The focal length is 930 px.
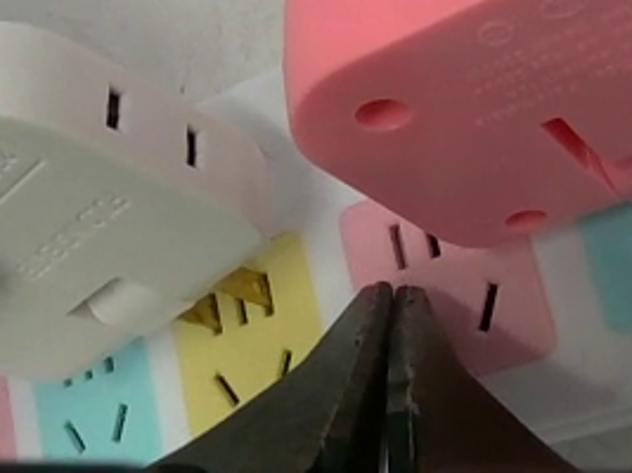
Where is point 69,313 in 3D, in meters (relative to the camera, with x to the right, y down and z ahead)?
(-0.042, 0.013, 0.166)

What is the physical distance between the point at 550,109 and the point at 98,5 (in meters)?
0.176

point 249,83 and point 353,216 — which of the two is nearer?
point 353,216

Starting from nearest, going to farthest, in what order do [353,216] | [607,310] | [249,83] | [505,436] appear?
1. [505,436]
2. [607,310]
3. [353,216]
4. [249,83]

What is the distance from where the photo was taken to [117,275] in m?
0.158

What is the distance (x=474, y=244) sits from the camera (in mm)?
135

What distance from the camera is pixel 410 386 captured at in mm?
101

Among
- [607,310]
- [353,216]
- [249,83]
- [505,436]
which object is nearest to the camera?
[505,436]

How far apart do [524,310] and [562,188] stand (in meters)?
0.030

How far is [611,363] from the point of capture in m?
0.138

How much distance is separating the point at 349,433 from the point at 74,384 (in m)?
0.125

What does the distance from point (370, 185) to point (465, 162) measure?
12 millimetres

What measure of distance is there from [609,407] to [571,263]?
23 millimetres

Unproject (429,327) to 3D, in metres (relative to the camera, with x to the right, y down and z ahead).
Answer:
(0.015, 0.012, 0.124)

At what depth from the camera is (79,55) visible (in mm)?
132

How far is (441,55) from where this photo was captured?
0.093m

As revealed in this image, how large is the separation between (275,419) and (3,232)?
68 mm

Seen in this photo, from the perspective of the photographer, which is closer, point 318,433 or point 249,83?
point 318,433

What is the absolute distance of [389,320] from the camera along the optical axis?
0.433 ft

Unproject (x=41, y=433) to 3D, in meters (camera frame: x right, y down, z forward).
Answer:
(-0.057, 0.042, 0.205)

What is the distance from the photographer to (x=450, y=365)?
108 millimetres

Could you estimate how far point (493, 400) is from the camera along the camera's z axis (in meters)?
0.096

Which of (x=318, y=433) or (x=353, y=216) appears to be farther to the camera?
(x=353, y=216)
